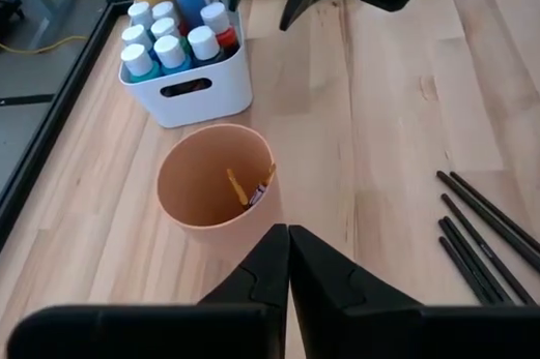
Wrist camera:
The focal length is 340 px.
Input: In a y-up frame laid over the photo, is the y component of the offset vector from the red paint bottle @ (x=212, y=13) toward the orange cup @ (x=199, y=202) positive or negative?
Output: Negative
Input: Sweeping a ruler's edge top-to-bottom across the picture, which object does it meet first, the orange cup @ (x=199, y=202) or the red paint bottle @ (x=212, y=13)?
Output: The red paint bottle
